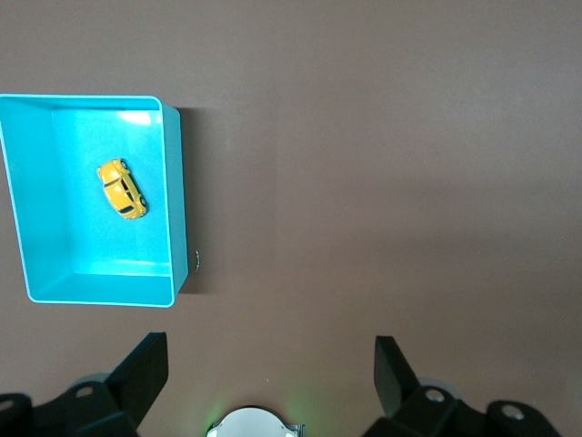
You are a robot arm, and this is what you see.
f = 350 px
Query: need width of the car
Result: Around 51 millimetres
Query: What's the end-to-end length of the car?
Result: Around 104 millimetres
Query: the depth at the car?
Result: Around 588 millimetres
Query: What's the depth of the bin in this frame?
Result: Around 561 millimetres
